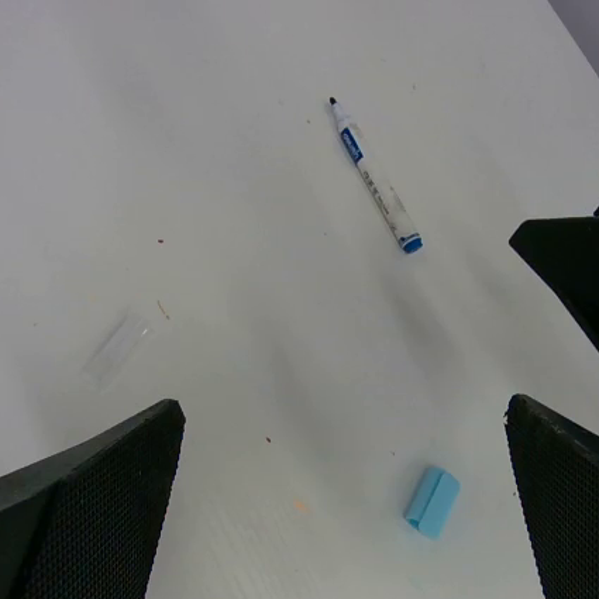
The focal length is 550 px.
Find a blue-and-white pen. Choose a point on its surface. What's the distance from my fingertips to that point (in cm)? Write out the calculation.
Where the fingertips would meet: pixel (339, 409), depth ≈ 14.9 cm
Blue-and-white pen: pixel (392, 210), depth ≈ 42.2 cm
Forward = object depth − fingertip depth = 42.2 − 14.9 = 27.3 cm
Right of the fingertips ≈ 3.7 cm
Down from the fingertips ≈ -11.8 cm
Straight-line distance = √(forward² + right² + down²) = √(27.3² + 3.7² + (-11.8)²) = 30.0 cm
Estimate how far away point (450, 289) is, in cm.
42.2
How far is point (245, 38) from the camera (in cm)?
42.6
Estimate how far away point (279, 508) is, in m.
0.31
